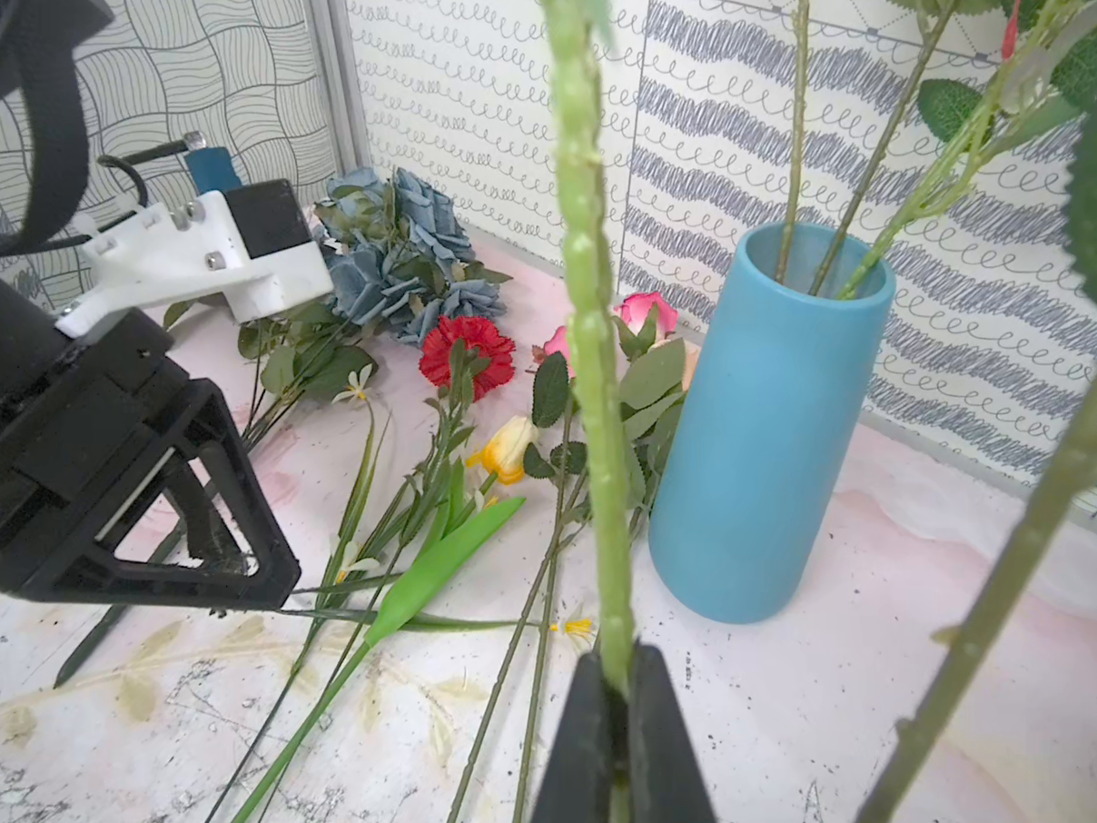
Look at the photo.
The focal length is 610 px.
[request] How far should the jaws open to grab the blue vase at column 788, row 358?
A) 12.6cm
B) 7.9cm
C) 5.0cm
[reply] B
[request] How long is the blue vase at column 788, row 358, measured along its longest visible side?
A) 21.5cm
B) 38.3cm
C) 68.2cm
[reply] A
